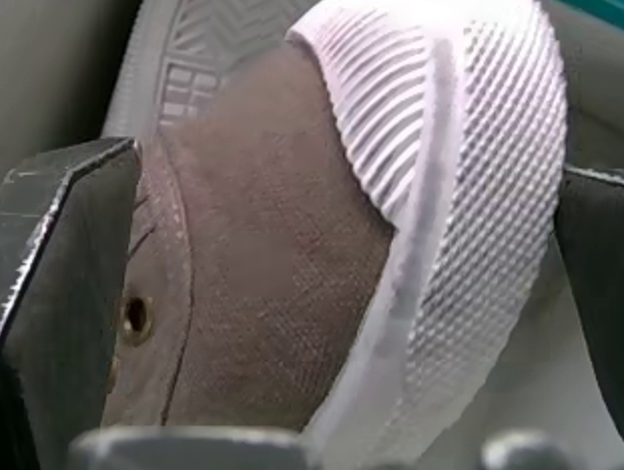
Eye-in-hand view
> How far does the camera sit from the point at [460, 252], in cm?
About 9.0 cm
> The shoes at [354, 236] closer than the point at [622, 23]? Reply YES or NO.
YES
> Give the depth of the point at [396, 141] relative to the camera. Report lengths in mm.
About 92 mm
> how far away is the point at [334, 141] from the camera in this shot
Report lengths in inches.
About 3.9 in
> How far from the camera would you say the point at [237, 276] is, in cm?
About 10.7 cm
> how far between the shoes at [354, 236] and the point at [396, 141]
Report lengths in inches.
About 0.5 in
